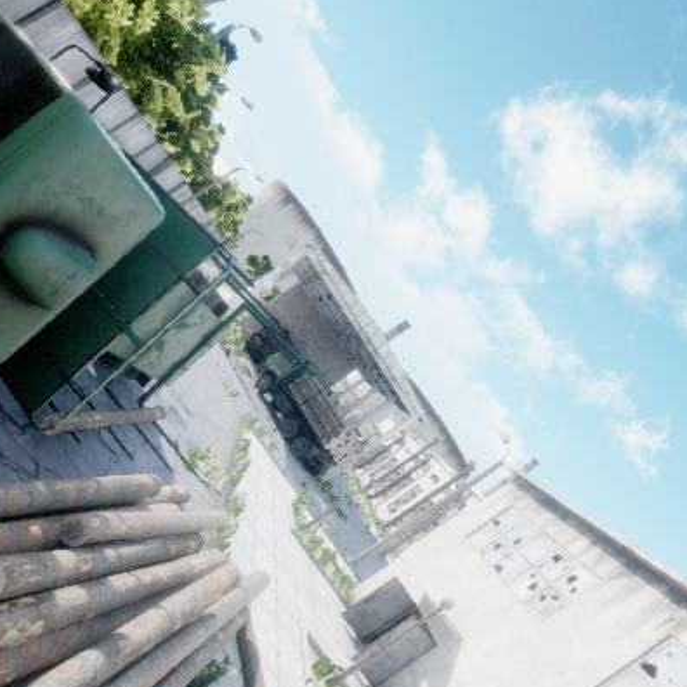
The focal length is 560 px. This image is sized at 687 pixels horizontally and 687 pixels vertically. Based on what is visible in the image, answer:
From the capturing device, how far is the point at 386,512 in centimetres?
6916

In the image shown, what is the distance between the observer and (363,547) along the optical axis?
3605cm

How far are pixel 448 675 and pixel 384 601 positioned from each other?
3.71m

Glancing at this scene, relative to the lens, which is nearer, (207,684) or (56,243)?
(56,243)

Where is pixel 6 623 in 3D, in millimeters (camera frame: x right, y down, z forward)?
(-2422, 2016, 3800)

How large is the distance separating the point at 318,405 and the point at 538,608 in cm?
1665

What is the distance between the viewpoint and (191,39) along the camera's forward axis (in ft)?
61.6

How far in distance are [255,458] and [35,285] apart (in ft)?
53.6

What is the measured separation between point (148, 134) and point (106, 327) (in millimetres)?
11421

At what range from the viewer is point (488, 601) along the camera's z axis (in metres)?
15.9

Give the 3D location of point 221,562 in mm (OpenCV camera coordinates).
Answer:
(-1876, 3370, 8219)

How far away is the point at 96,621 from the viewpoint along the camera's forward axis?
516 cm

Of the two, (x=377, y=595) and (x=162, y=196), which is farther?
(x=377, y=595)

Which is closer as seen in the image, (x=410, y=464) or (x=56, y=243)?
(x=56, y=243)

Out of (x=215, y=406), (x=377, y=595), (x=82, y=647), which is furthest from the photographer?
(x=215, y=406)

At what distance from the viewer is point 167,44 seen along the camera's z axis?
18.2 meters

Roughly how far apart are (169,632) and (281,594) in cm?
858

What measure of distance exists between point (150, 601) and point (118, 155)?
196 inches

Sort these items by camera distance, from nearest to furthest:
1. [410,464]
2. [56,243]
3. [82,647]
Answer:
[82,647] → [56,243] → [410,464]

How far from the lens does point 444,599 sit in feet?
40.3

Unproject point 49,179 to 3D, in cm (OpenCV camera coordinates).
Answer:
(-288, -158, 548)

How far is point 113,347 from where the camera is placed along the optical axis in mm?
10858

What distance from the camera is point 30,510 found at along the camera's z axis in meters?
5.09
